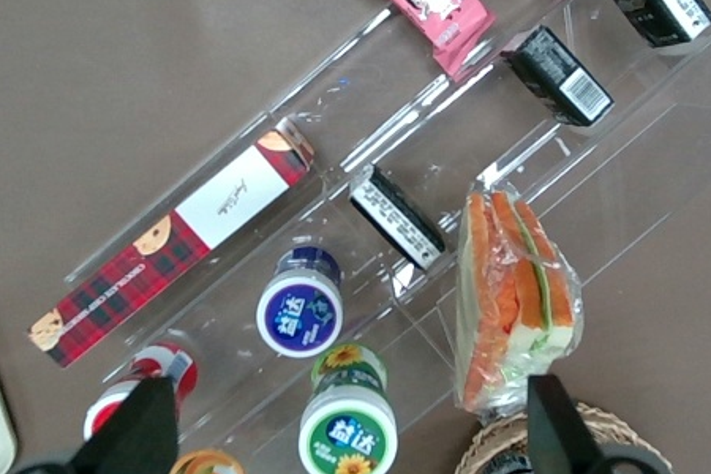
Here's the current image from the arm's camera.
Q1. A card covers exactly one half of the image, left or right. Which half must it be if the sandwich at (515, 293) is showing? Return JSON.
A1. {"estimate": "left"}

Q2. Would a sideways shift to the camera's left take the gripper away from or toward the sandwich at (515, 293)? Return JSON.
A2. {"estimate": "away from"}

